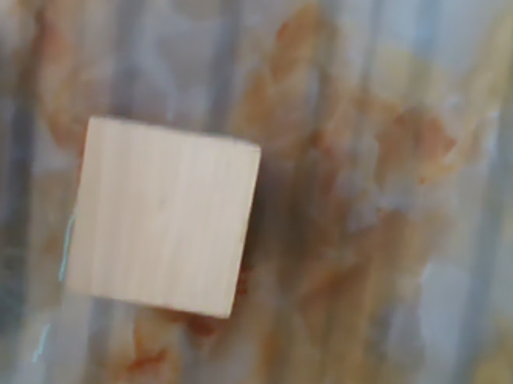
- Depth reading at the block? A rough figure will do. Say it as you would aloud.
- twenty-four centimetres
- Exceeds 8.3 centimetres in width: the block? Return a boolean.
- false
